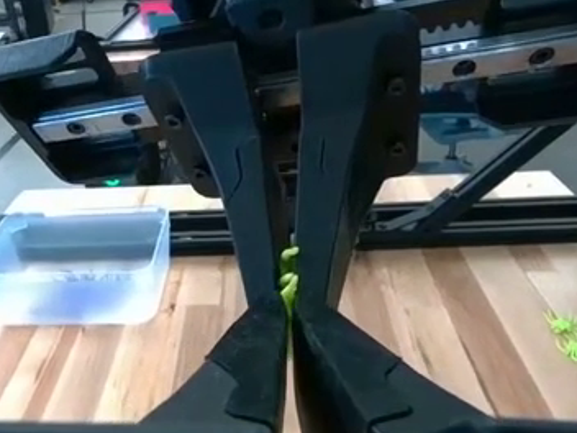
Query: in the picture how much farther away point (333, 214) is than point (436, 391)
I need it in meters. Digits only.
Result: 0.061
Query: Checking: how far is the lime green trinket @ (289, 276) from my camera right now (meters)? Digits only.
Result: 0.124
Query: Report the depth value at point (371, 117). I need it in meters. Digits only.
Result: 0.148
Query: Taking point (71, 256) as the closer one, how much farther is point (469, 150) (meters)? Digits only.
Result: 1.846
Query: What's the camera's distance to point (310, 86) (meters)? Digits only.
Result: 0.139
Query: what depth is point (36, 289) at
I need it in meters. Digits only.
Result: 0.487
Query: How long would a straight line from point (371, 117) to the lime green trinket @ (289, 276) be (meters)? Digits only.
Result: 0.053
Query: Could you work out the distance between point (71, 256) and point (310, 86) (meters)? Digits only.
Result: 0.526
